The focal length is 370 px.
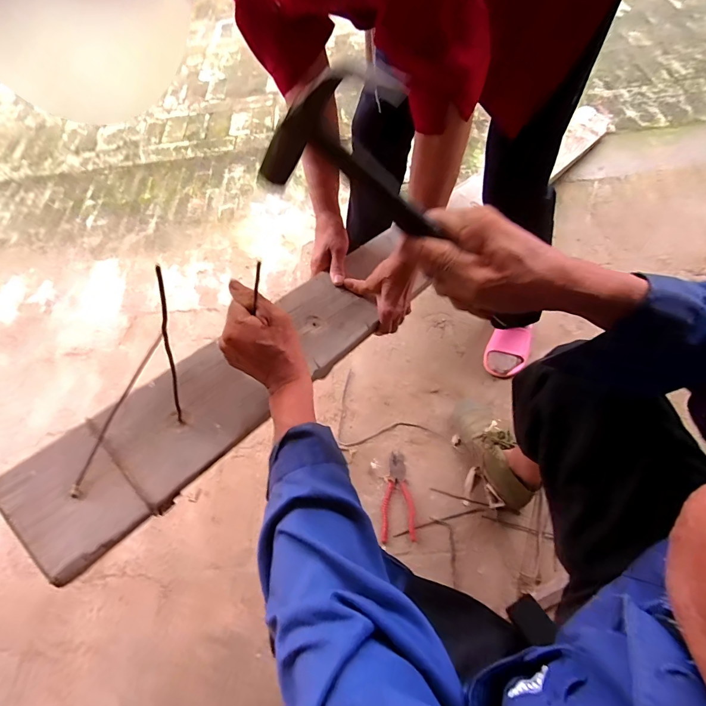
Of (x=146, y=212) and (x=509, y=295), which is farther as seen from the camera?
(x=146, y=212)

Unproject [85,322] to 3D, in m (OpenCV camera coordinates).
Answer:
(-0.812, -0.094, 1.122)

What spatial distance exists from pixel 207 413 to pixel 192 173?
1302 mm

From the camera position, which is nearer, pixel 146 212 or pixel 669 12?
pixel 146 212

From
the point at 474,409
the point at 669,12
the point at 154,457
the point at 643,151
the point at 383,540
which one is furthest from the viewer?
the point at 669,12

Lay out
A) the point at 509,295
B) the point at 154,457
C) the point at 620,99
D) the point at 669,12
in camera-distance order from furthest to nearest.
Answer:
the point at 669,12
the point at 620,99
the point at 154,457
the point at 509,295

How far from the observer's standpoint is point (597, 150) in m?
1.28

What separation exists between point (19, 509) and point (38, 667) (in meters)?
0.71

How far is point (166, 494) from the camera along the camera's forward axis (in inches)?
14.72

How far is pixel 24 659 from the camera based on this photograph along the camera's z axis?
29.32 inches

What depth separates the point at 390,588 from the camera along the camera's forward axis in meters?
0.29

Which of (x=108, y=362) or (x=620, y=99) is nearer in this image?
(x=108, y=362)

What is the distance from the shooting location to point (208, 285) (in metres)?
1.14

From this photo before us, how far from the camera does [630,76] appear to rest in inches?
64.63

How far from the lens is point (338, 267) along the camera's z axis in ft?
1.91

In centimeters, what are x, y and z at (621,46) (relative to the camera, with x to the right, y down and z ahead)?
(122.3, -139.8, 166.9)

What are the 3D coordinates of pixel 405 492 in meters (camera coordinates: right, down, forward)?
(0.118, 0.312, 0.814)

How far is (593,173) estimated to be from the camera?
46.77 inches

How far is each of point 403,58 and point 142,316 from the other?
1025 mm

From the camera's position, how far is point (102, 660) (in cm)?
73.8

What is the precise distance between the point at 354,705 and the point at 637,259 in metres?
1.25

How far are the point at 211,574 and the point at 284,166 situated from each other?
2.811 ft

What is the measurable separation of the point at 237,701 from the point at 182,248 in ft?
3.92
